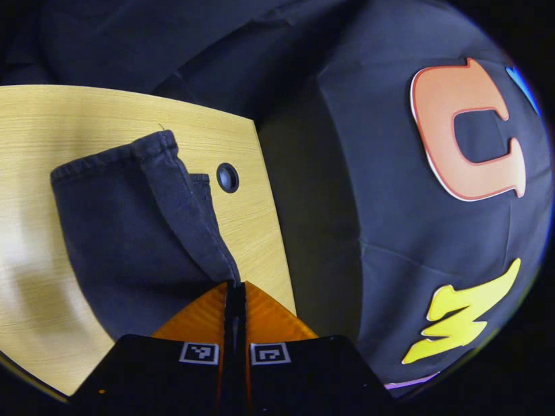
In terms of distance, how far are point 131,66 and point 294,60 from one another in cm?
42.3

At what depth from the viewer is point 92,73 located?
31.1cm

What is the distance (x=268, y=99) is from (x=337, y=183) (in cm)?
26.5

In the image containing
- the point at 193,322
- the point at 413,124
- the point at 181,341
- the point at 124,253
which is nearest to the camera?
the point at 181,341

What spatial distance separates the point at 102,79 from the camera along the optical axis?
35.2cm

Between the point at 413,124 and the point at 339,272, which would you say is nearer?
the point at 413,124

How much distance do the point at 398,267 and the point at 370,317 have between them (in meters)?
0.152

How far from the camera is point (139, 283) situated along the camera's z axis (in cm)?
13.8

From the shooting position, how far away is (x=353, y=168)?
395mm

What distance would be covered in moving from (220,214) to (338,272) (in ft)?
0.937

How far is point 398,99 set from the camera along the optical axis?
32.4cm

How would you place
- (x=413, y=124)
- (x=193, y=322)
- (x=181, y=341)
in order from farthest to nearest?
(x=413, y=124)
(x=193, y=322)
(x=181, y=341)

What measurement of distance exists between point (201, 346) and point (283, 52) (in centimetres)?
56.7

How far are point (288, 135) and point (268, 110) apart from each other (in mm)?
90

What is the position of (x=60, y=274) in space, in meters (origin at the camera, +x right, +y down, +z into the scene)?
(-0.186, 0.073, 0.110)

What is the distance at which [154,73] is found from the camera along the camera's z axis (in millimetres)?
406

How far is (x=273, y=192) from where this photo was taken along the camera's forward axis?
49.3cm

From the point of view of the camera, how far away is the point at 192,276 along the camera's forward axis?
14.3cm

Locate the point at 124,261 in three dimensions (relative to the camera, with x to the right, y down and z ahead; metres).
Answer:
(-0.117, 0.050, 0.134)

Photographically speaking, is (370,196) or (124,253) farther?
(370,196)

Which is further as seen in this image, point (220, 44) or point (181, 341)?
point (220, 44)

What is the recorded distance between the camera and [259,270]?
40.5 centimetres

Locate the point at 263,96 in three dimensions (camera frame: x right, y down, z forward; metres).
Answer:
(-0.023, -0.296, 0.448)
